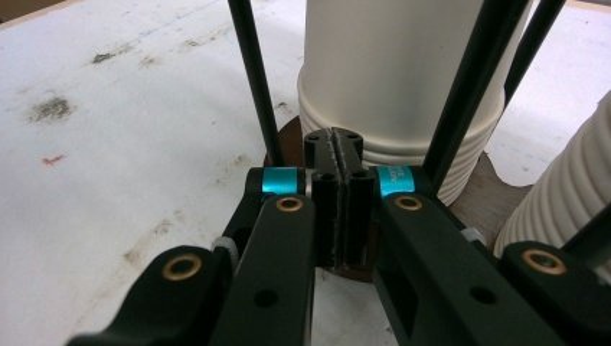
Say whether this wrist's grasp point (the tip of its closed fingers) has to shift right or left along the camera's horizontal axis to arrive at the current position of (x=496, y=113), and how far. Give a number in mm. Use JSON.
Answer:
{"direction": "right", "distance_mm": 53}

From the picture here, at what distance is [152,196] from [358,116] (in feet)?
0.387

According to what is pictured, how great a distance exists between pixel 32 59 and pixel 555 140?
1.264 feet

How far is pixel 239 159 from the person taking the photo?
17.3 cm

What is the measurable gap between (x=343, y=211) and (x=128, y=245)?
0.113 meters

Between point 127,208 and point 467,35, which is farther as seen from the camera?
point 127,208

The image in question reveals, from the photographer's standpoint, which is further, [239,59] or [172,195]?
[239,59]

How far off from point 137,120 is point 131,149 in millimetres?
27

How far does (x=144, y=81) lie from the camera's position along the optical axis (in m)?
0.230

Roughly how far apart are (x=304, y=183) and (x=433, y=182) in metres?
0.032

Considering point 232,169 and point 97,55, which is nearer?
point 232,169

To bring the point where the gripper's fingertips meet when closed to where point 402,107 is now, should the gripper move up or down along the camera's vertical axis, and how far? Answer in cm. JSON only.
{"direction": "up", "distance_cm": 2.5}

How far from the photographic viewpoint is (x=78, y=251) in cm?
14.1

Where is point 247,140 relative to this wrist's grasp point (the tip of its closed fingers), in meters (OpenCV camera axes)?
(-0.042, -0.025, 0.070)

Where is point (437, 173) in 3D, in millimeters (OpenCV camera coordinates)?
(32, 0, 75)

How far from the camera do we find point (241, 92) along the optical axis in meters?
0.213

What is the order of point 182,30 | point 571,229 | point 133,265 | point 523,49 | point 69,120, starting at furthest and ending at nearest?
point 182,30, point 69,120, point 133,265, point 523,49, point 571,229

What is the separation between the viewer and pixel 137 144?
0.185m

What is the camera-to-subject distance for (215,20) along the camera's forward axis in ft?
0.952

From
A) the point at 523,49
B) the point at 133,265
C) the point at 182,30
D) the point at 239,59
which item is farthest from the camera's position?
the point at 182,30

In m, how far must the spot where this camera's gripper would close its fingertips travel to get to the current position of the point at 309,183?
0.039

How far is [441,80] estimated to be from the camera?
0.084 meters

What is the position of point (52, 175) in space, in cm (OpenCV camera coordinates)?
(-14.1, 0.1, 17.3)

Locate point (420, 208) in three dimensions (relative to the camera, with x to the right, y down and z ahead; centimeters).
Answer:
(2.3, 0.7, 6.2)

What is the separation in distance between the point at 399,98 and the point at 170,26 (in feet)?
0.901

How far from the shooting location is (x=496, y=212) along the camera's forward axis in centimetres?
13.8

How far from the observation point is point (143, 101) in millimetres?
213
